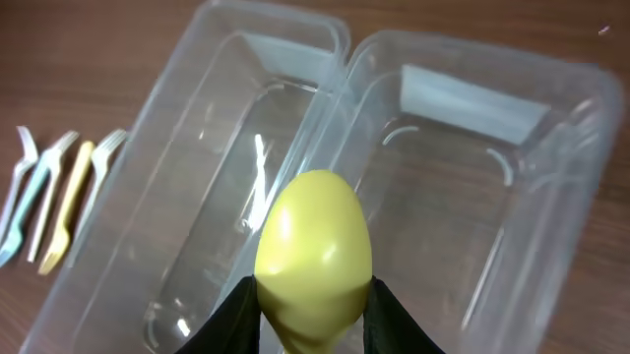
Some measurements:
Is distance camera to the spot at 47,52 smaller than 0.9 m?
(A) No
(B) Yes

(B)

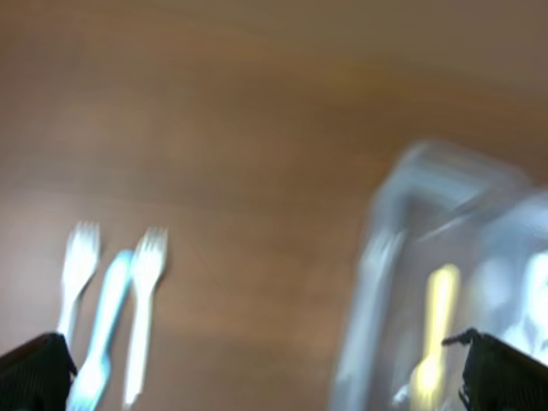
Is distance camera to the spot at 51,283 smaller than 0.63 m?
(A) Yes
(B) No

(A)

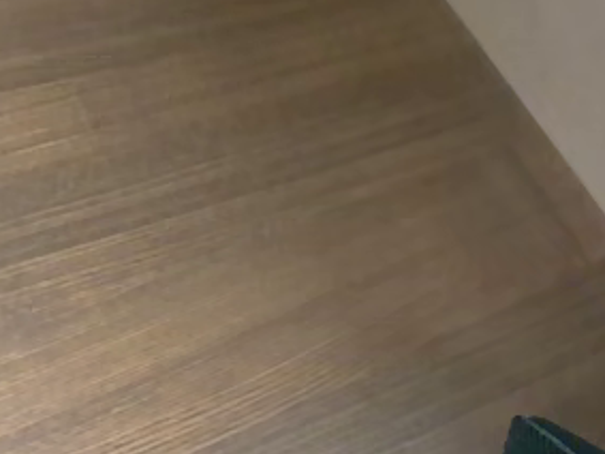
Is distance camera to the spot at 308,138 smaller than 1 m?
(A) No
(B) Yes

(B)

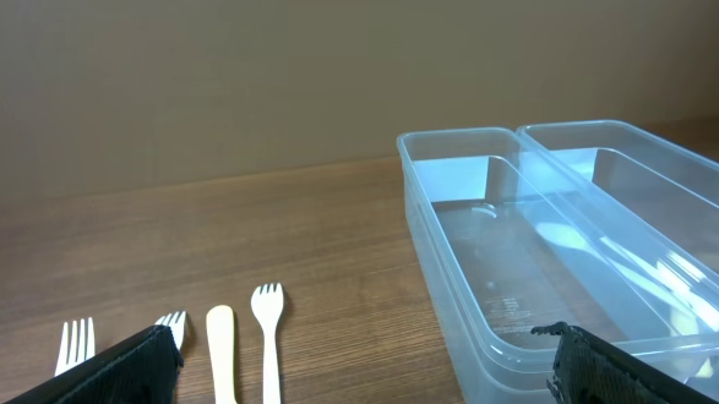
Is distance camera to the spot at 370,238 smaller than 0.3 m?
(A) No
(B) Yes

(A)

